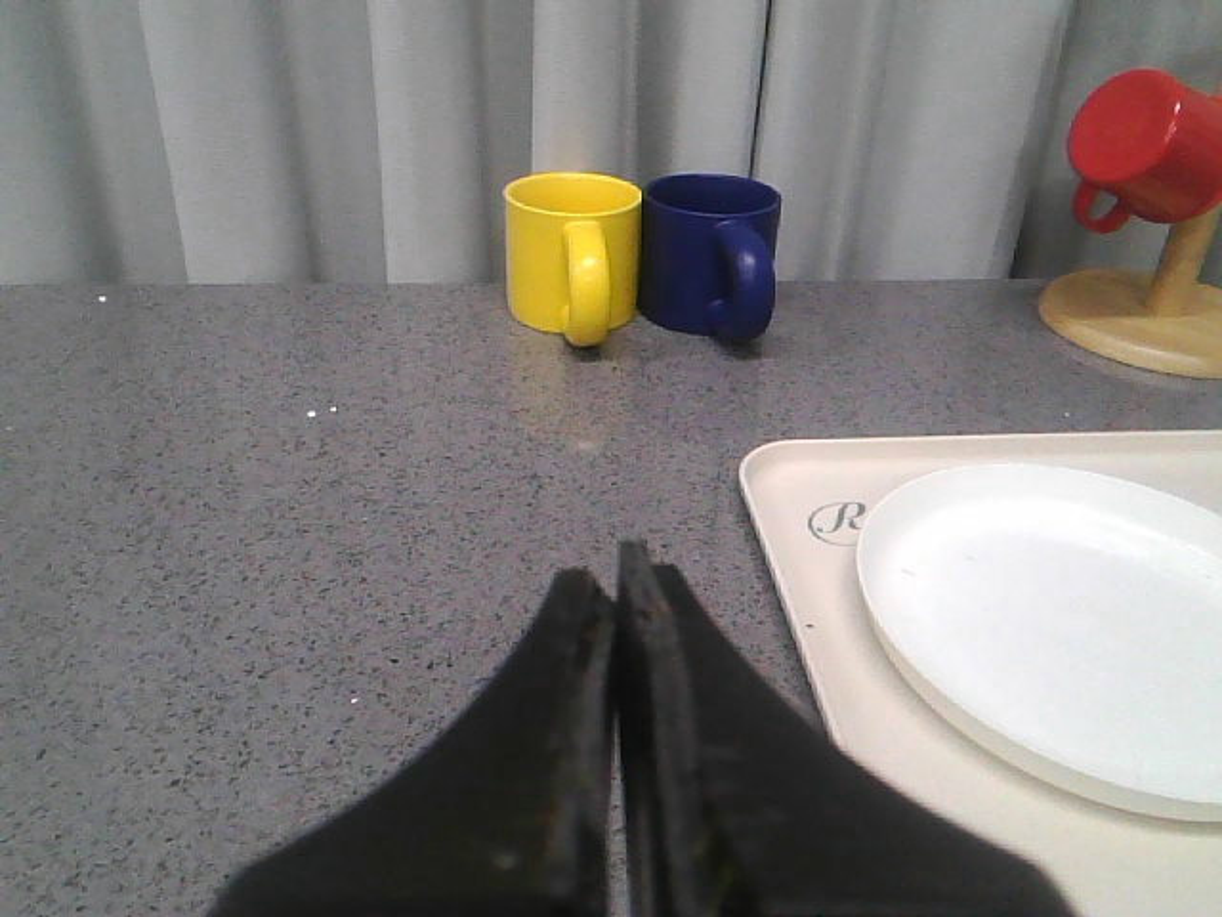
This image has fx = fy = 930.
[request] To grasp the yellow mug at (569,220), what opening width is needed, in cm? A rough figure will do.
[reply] 8
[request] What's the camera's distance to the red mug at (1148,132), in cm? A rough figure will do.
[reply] 51
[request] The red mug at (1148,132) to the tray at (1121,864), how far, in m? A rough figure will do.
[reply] 0.39
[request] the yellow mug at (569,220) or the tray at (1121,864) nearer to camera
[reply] tray
